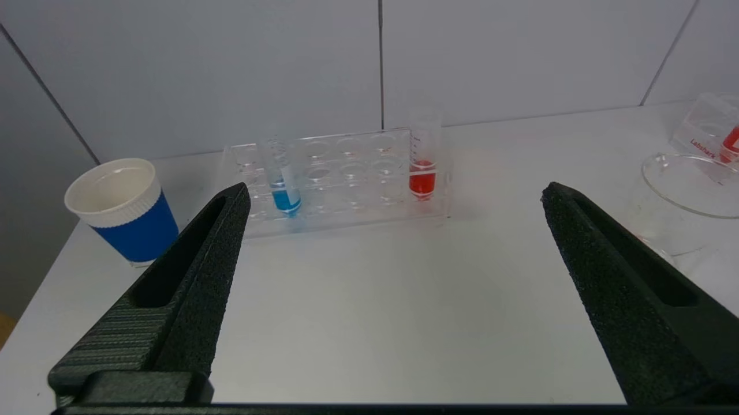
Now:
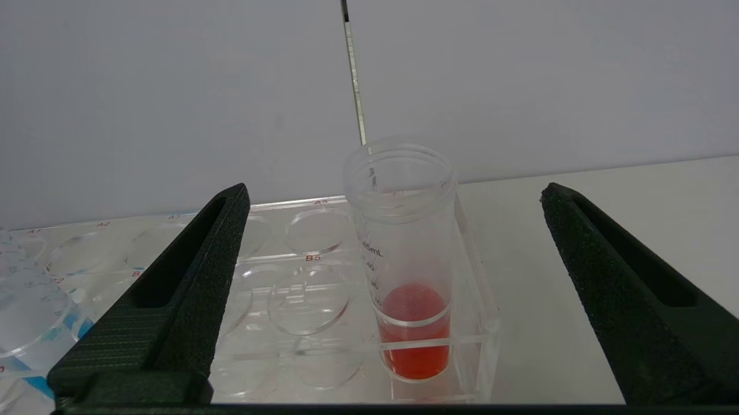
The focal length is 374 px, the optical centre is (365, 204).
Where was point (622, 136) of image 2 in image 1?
[517, 101]
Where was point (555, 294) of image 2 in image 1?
[478, 177]
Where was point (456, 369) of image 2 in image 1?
[435, 206]
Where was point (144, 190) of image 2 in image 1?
[253, 131]
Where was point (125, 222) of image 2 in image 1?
[239, 150]
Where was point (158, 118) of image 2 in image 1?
[272, 89]
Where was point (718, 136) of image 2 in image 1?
[564, 102]
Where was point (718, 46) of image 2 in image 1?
[557, 57]
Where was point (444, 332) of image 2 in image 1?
[433, 168]
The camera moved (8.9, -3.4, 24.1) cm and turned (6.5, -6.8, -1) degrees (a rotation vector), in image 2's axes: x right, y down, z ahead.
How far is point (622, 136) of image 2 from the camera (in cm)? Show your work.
Match in image 1: (517, 101)
Lens distortion: small
Without the rotation = (517, 101) rotated by (-6.5, 6.8, 1) degrees = (569, 144)
Parallax in x = 569 - 622 = -53 px
Pixels from centre = 569 - 365 = 204 px
Depth = (focal length · move right - pixels from centre · move ahead) / parallax = (374 · 8.9 - 204 · 24.1) / (-53) = (3328.6 - 4916.4) / (-53) = -1587.8 / (-53) = 30.0 cm
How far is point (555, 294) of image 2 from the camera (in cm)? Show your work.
Match in image 1: (478, 177)
Lens distortion: small
Without the rotation = (478, 177) rotated by (-6.5, 6.8, 1) degrees = (528, 222)
Parallax in y = 222 - 294 = -72 px
Pixels from centre = 222 - 204 = 18 px
Depth = (focal length · move down - pixels from centre · move ahead) / parallax = (374 · (-3.4) - 18 · 24.1) / (-72) = (-1271.6 - 433.8) / (-72) = -1705.4 / (-72) = 23.7 cm
